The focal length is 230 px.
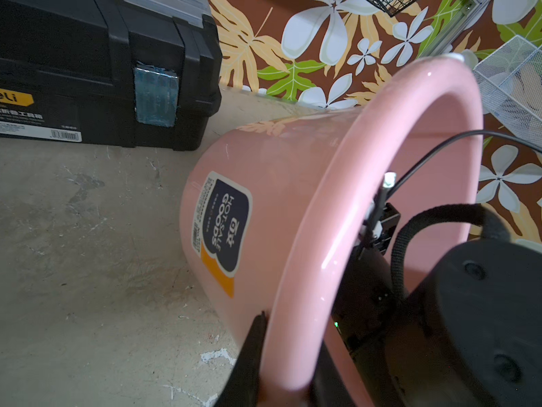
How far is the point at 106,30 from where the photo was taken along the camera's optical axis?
0.754 feet

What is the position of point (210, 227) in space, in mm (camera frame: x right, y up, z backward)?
(-31, -12, -122)

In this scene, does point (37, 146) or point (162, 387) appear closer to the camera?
point (162, 387)

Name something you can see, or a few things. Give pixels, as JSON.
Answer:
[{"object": "bucket", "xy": [280, 211]}]

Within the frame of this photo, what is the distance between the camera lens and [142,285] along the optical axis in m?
0.286

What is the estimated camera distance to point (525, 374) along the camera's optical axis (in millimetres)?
63

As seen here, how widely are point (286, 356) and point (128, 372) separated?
0.267m

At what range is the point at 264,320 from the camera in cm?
7.7

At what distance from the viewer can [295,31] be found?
1.699ft

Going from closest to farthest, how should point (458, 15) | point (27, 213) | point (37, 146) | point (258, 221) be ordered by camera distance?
point (258, 221) < point (27, 213) < point (37, 146) < point (458, 15)

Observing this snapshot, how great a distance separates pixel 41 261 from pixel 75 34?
22.0cm

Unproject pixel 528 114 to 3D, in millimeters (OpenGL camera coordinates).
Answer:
(558, 181, -452)

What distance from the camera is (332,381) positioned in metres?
0.058

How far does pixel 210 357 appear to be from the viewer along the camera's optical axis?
27.7 cm

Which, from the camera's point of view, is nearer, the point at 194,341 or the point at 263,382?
the point at 263,382

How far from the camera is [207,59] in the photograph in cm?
27.6

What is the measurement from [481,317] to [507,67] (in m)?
0.755

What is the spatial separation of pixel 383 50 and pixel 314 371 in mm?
782
